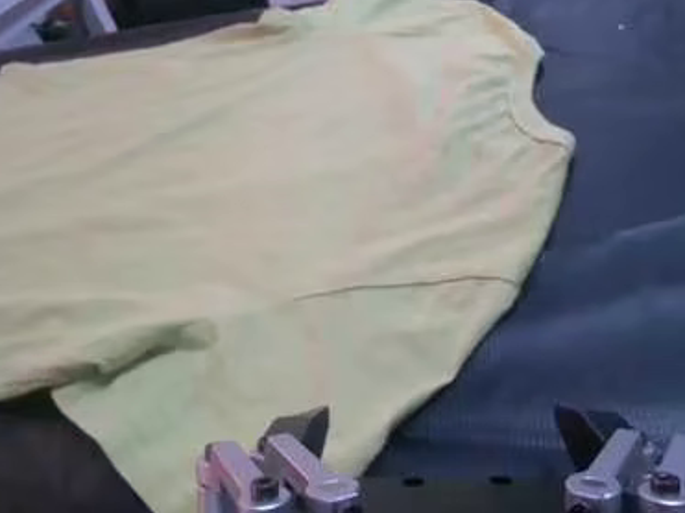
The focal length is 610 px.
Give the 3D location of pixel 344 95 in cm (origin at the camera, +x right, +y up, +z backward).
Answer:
(0.3, 13.0, -49.9)

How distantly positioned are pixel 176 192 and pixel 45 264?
0.314 feet

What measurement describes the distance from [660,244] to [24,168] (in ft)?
1.626

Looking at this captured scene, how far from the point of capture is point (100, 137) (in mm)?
546

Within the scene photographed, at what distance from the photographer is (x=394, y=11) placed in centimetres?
59.7

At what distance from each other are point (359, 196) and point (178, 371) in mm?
154

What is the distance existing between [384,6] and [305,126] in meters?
0.209

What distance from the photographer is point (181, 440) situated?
287mm

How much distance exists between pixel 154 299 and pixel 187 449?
0.360ft

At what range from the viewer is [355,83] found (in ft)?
1.667

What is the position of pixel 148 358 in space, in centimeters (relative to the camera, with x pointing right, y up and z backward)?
(-10.0, -5.4, -33.1)

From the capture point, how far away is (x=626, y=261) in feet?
0.977

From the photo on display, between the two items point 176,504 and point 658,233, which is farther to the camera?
point 658,233

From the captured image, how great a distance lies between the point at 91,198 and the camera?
1.559ft

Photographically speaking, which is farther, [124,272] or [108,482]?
[124,272]

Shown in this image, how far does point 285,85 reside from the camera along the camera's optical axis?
53.7cm

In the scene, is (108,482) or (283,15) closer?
(108,482)

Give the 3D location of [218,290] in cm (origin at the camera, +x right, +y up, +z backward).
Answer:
(-6.9, -2.0, -35.7)

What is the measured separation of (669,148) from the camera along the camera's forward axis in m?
0.354

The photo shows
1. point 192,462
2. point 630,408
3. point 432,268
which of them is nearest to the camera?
point 630,408

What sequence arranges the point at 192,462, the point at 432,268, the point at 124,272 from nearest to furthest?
the point at 192,462
the point at 432,268
the point at 124,272

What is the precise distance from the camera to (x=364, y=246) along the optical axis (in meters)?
0.355

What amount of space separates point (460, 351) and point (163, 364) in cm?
15.4
